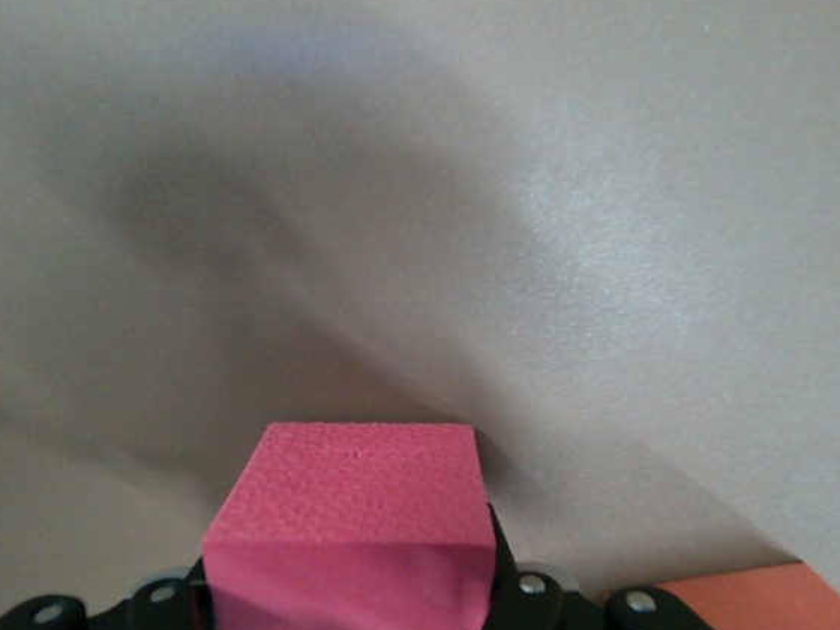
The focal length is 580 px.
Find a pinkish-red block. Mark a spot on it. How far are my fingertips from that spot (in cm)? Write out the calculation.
Where the fingertips would meet: at (364, 527), depth ≈ 16.4 cm
Pinkish-red block: at (350, 542), depth ≈ 10.8 cm
Forward = object depth - fingertip depth = 10.8 - 16.4 = -5.6 cm
Right of the fingertips ≈ 0.1 cm
Down from the fingertips ≈ -1.7 cm
Distance = √(forward² + right² + down²) = √((-5.6)² + 0.1² + (-1.7)²) = 5.9 cm
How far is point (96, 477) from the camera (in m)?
0.181
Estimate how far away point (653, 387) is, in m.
0.167
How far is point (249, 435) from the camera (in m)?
0.176
